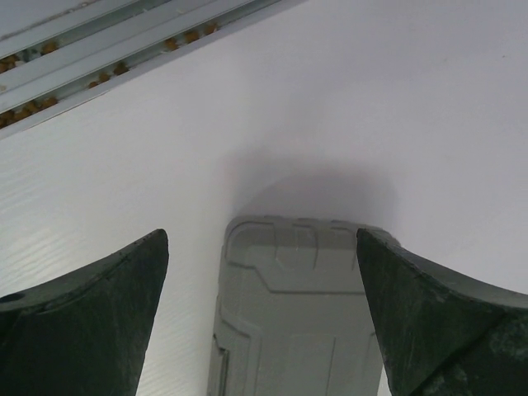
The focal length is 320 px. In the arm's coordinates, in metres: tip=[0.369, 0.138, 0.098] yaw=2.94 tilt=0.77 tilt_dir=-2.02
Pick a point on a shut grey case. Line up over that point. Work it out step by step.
Shut grey case: pixel (297, 331)
Going straight down, the gripper lands at: (235, 209)
Gap right in the image ≈ 0.031 m
Gap up in the image ≈ -0.072 m
Image right, in the arm's axes = (cos(yaw), sin(yaw)) = (cos(2.94), sin(2.94)) = (-0.980, 0.200)
Image up, in the arm's axes = (-sin(yaw), cos(yaw)) = (-0.200, -0.980)
Move = gap right * image right + gap up * image up = 0.031 * (-0.980, 0.200) + (-0.072) * (-0.200, -0.980) = (-0.016, 0.077) m
Goal = tip + move = (0.369, 0.138) + (-0.016, 0.077) = (0.353, 0.215) m
Distance to move = sqrt((-0.016)^2 + 0.077^2) = 0.079 m
Lined up before the move (within 0.02 m)? 0.079 >= 0.02, so no
